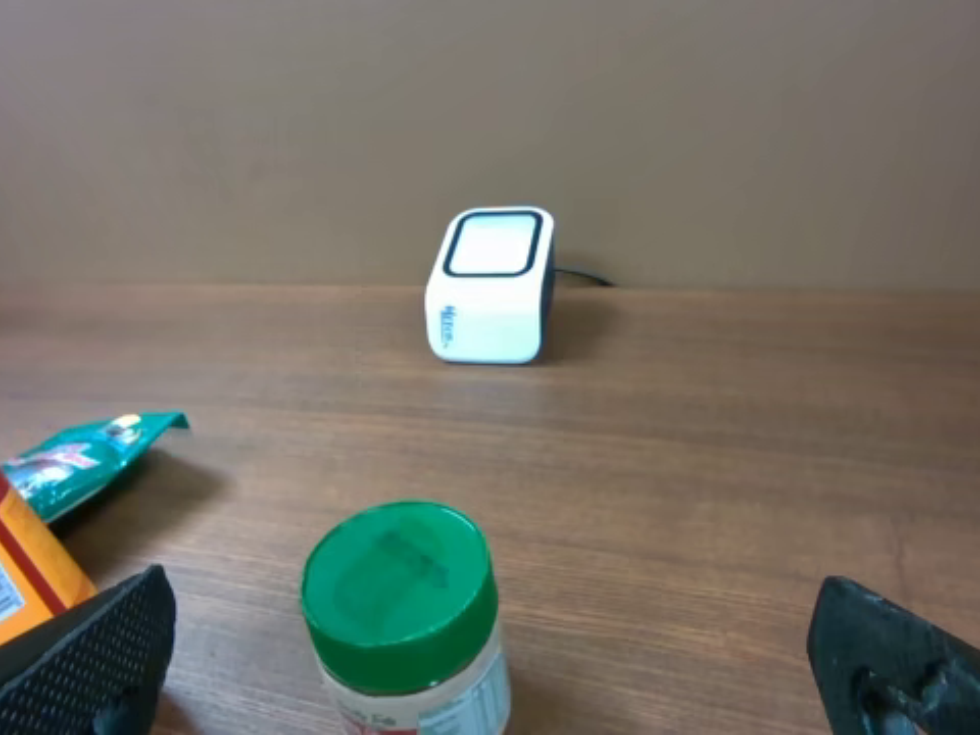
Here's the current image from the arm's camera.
Does the jar lid at (401, 591) fit in 3 inches of space side to side? True or false?
=> true
